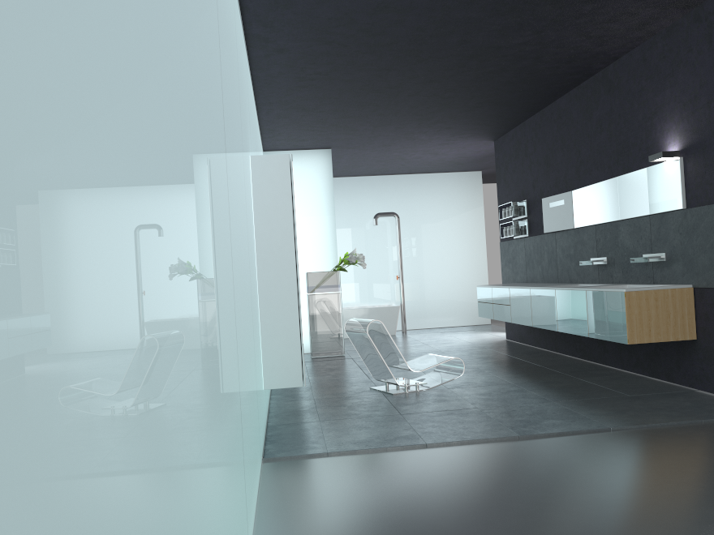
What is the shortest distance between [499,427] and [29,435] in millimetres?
5814

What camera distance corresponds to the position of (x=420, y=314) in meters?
17.4

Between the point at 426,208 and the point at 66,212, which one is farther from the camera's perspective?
the point at 426,208

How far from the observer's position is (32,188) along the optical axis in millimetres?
747

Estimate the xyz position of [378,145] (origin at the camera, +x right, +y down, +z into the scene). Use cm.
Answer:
(40, -228, 1341)

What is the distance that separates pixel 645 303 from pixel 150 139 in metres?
6.66

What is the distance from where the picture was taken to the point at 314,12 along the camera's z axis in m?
6.53

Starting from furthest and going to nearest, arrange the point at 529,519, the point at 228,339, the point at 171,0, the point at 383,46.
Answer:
the point at 383,46
the point at 529,519
the point at 228,339
the point at 171,0

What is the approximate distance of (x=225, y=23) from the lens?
419 centimetres

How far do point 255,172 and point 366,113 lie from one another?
14.1ft

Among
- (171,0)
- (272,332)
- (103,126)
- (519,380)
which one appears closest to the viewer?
(103,126)

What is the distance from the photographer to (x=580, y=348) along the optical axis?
10202 millimetres

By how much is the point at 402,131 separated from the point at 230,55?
797 cm

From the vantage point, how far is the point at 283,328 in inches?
268

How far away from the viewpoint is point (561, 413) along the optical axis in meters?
6.58

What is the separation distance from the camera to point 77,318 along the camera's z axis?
88 centimetres

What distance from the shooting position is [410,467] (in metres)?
5.16

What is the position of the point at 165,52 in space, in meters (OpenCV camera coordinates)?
(-0.46, -0.52, 1.76)

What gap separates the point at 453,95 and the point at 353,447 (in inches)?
227

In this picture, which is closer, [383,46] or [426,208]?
[383,46]

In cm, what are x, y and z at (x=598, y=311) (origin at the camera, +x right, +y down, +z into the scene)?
(264, 48, 782)

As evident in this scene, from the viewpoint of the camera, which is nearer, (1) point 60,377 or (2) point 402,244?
(1) point 60,377

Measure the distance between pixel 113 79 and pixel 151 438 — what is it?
624 millimetres
